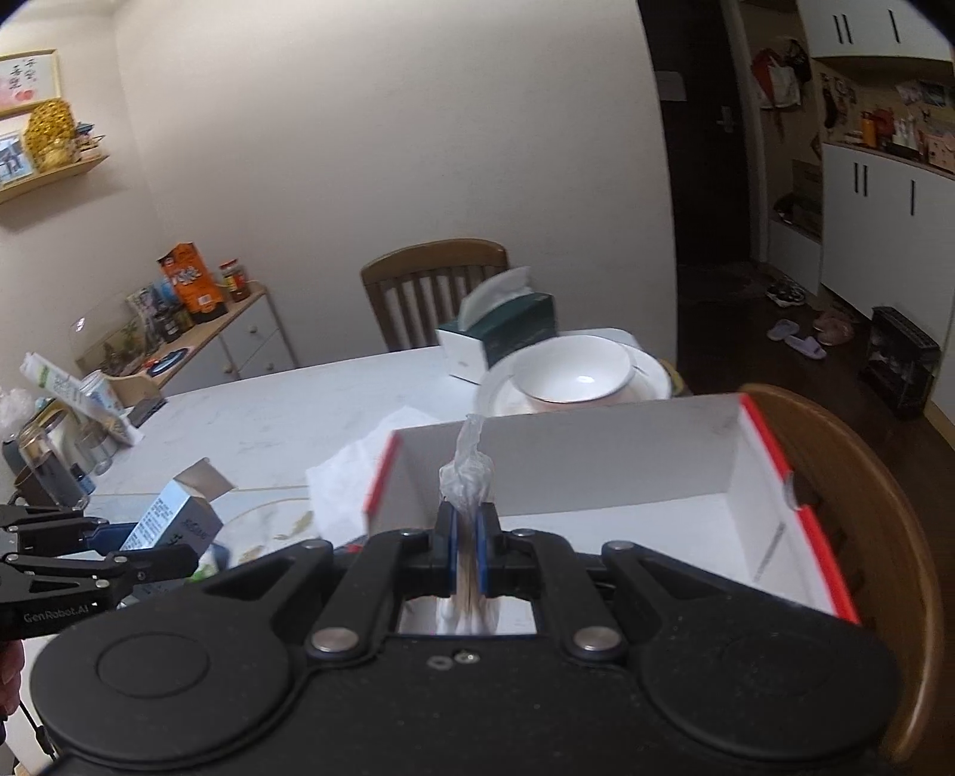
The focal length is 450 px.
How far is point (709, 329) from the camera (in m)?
1.989
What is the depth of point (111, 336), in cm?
92.9
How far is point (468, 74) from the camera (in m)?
0.942
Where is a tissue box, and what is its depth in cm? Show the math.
Location: (522, 322)
Endpoints: (446, 358), (555, 319)
Size in pixels = sqrt((555 - 446)**2 + (358 - 319)**2) = 116 px
Real size ~ 16.1 cm
Depth = focal length * real size / size in pixels = 450 * 16.1 / 116 = 62.5 cm
